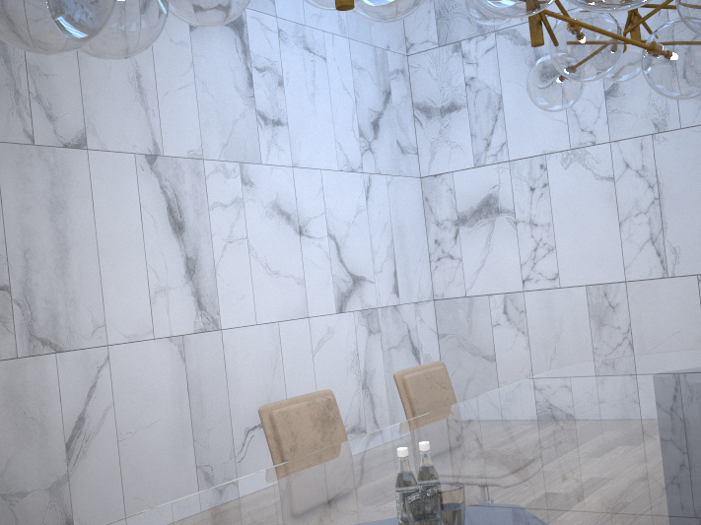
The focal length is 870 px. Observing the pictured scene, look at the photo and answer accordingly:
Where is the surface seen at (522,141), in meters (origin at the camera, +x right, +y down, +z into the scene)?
(1.62, -1.14, 8.19)

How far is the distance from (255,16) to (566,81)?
3647mm

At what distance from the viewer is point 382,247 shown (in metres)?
8.18

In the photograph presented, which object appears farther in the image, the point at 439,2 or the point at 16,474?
the point at 439,2

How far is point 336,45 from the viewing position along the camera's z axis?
7.94 metres

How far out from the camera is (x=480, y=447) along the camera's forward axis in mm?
3003

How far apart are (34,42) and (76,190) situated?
3.92 m

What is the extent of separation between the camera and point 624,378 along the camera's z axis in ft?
14.3

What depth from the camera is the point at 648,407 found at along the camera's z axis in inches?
135

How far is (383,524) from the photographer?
2170mm

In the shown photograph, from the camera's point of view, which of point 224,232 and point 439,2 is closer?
point 224,232

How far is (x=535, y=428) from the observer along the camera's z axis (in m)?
3.24

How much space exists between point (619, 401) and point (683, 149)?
4307 mm

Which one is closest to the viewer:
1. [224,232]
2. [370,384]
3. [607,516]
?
[607,516]

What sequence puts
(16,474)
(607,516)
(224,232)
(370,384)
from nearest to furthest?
(607,516)
(16,474)
(224,232)
(370,384)

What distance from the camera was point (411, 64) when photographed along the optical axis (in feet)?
29.1

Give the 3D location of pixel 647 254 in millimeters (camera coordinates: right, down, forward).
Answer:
(2592, -69, 7510)

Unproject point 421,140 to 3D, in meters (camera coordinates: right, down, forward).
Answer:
(0.72, -1.24, 8.85)

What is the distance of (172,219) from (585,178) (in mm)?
3785

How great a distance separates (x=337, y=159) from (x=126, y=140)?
2.31 meters

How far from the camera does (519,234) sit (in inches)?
324

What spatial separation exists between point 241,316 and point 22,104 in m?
2.16

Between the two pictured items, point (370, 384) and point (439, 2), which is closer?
point (370, 384)
